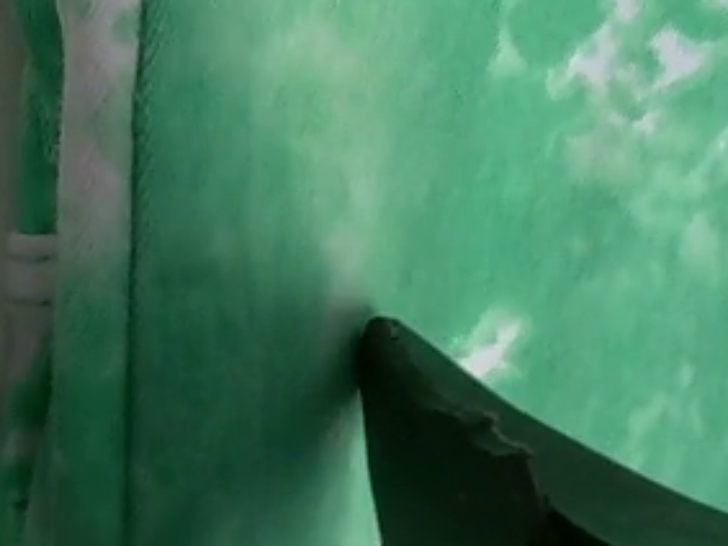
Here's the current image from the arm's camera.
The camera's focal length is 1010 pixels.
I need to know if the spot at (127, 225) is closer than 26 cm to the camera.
Yes

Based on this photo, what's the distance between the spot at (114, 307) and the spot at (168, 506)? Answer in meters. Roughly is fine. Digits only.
0.03

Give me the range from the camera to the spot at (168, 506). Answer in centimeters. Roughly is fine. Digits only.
12

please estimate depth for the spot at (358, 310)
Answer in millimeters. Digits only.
135

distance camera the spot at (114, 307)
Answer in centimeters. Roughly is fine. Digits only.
11

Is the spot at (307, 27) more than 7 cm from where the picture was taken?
Yes

